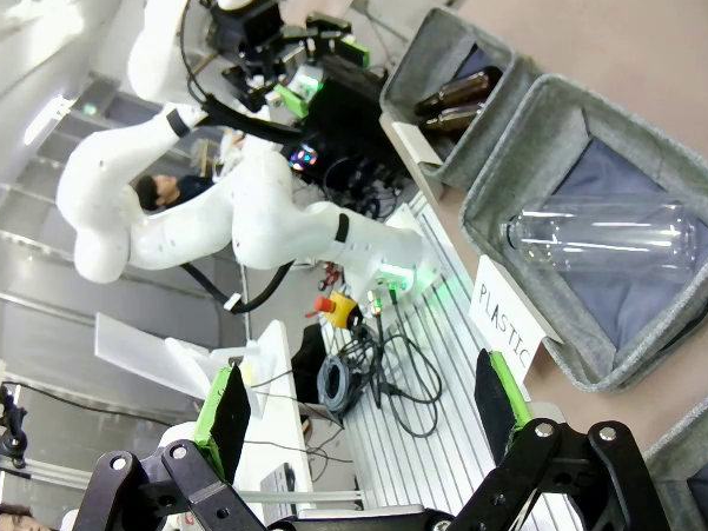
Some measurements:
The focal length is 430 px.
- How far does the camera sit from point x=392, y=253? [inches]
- Approximately 34.0 in
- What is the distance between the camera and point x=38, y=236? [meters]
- Approximately 2.995 m
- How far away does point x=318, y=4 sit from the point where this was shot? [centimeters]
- Approximately 171.8 cm
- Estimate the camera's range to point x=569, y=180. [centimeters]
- Approximately 48.2 cm
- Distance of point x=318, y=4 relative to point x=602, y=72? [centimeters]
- Approximately 163.5 cm
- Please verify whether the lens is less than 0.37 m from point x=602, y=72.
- No
